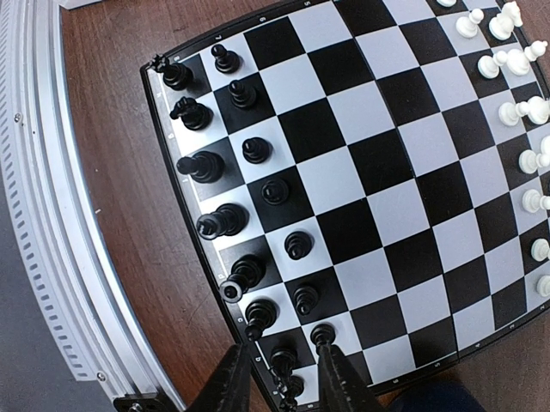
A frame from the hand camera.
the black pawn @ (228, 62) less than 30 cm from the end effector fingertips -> Yes.
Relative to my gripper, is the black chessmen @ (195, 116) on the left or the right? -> left
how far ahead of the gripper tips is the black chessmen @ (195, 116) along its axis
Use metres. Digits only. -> 0.104
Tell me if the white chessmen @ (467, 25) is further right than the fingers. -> Yes.
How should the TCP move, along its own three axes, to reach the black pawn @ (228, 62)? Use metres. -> left 0.033; up 0.101; forward 0.119
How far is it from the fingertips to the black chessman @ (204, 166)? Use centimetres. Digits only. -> 11.2
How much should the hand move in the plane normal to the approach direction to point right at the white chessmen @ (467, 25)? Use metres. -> right 0.121; up 0.139
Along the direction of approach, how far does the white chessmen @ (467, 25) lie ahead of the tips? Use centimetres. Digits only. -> 11.2
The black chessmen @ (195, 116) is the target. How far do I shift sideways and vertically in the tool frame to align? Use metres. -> left 0.051; up 0.070
